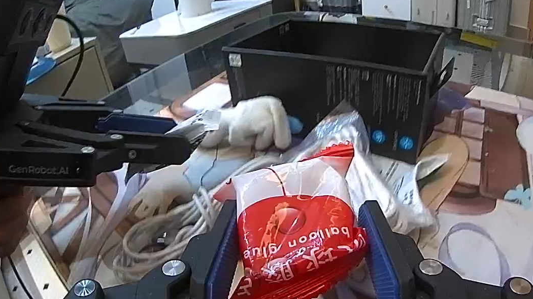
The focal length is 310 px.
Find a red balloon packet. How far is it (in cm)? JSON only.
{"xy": [301, 242], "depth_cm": 9.6}
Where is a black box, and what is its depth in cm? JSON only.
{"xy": [310, 64], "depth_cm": 22.6}
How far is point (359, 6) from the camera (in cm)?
205.2
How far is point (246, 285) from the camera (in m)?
0.089
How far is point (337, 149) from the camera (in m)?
0.134
